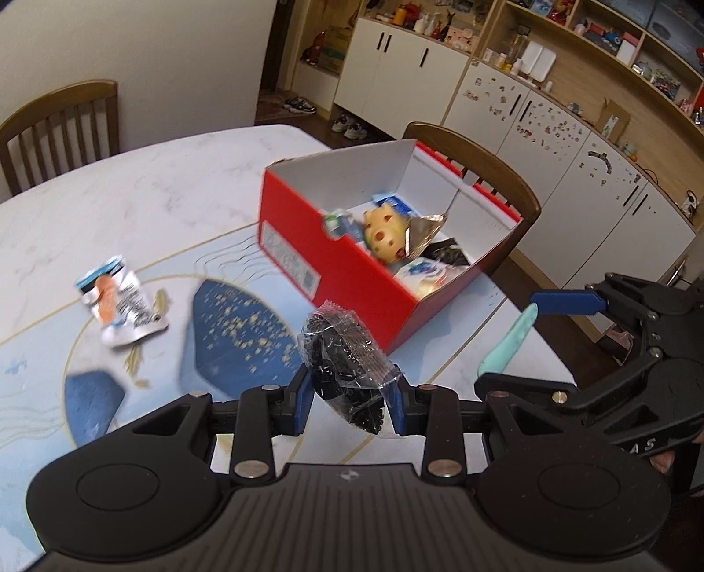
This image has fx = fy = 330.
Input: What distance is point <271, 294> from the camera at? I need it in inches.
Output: 13.8
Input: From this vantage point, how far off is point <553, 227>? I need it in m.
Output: 1.618
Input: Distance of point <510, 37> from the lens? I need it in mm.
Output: 1453
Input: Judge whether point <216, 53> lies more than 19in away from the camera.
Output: yes
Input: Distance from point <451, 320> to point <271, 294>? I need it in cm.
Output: 21.9
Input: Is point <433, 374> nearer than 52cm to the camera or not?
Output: yes
